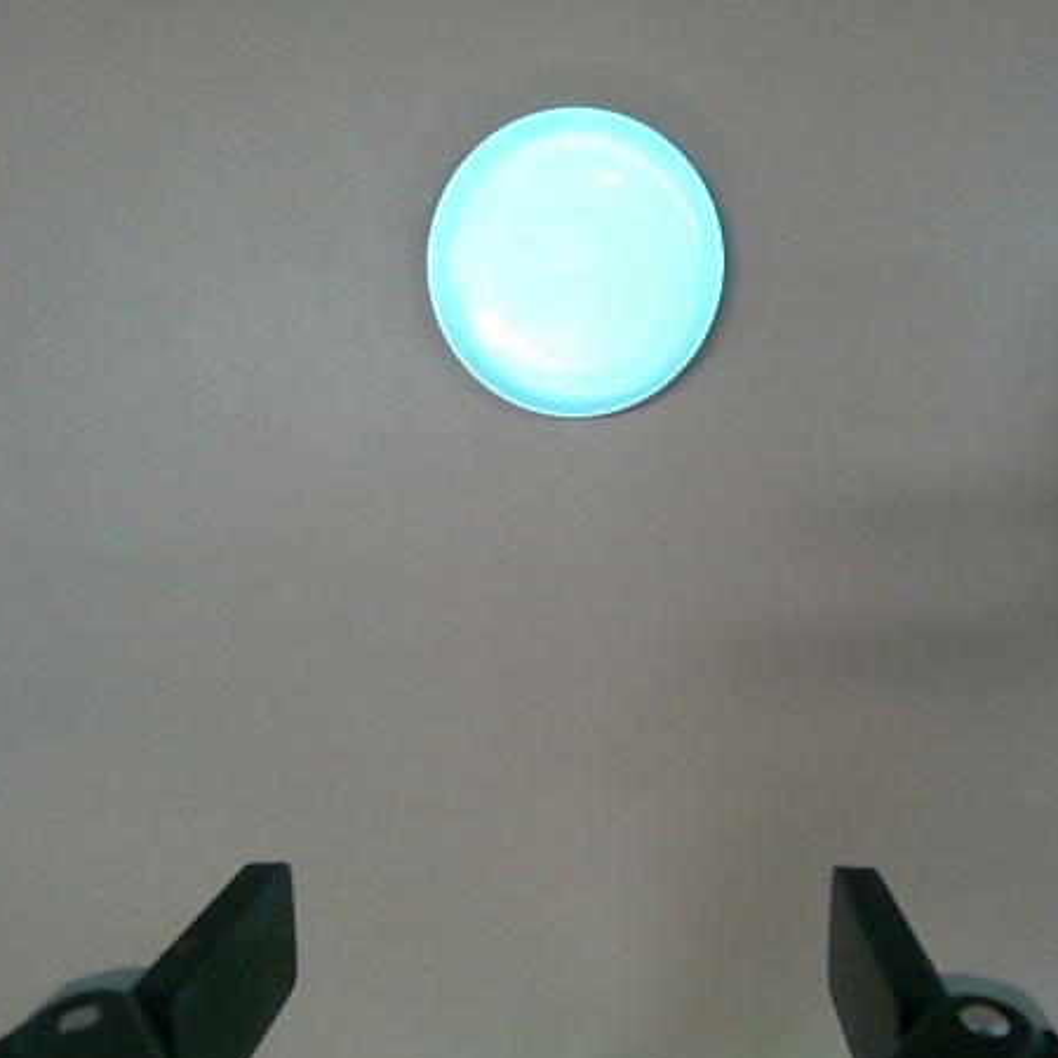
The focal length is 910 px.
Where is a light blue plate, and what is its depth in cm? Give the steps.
Location: (577, 259)
Opposite edges: (576, 109), (576, 414)
Apparent size = 414 - 109 = 305 px
True size: about 18.5 cm
Depth = focal length * true size / apparent size = 910 * 18.5 / 305 = 55.2 cm
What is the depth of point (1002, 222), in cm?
56.1
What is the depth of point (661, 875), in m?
0.653
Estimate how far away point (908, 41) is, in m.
0.546
